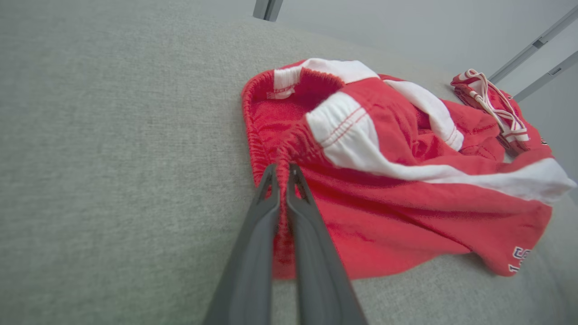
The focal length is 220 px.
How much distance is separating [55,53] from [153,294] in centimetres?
16.7

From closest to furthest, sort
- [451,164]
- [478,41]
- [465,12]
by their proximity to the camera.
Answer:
[451,164] → [465,12] → [478,41]

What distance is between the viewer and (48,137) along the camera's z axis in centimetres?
10.7

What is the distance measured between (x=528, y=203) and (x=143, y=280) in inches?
8.67

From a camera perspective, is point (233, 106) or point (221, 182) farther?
point (233, 106)

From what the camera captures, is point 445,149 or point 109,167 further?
point 445,149

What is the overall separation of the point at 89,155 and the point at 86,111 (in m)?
0.03

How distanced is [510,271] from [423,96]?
151 mm

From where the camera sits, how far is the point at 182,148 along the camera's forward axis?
5.10 inches

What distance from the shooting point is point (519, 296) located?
0.559 ft

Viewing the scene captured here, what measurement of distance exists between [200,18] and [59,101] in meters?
0.16

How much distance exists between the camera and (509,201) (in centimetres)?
13.1

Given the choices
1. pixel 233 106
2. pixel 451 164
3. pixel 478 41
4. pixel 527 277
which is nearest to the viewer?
pixel 451 164

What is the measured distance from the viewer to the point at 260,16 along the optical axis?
547 millimetres

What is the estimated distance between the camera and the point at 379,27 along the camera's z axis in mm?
649

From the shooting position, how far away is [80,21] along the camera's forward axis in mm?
164

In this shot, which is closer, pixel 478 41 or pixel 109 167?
pixel 109 167

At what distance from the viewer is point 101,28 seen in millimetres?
167

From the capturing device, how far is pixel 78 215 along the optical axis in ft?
0.31

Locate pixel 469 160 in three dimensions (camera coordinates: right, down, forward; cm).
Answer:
(11.6, 0.3, 13.8)

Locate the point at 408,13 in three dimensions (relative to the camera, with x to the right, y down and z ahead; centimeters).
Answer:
(35.0, -41.2, 62.8)

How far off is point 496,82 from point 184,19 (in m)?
1.27

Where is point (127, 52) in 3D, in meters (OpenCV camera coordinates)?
(-0.119, -0.076, 0.159)
